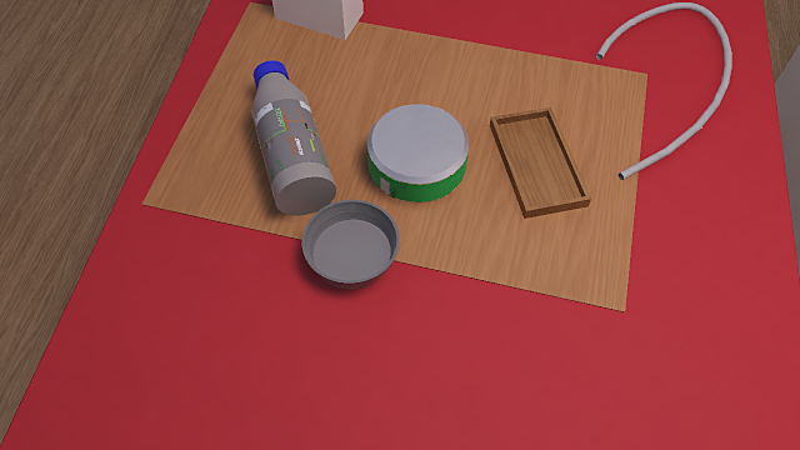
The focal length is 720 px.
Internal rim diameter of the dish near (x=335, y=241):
71 millimetres
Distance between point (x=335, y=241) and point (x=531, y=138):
200 millimetres
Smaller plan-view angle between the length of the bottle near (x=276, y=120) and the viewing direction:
18°
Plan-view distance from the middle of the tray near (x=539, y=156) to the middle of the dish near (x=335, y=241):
181 millimetres
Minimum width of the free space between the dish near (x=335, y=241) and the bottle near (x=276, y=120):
9 millimetres
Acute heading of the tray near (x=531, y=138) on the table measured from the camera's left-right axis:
77°
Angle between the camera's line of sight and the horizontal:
58°
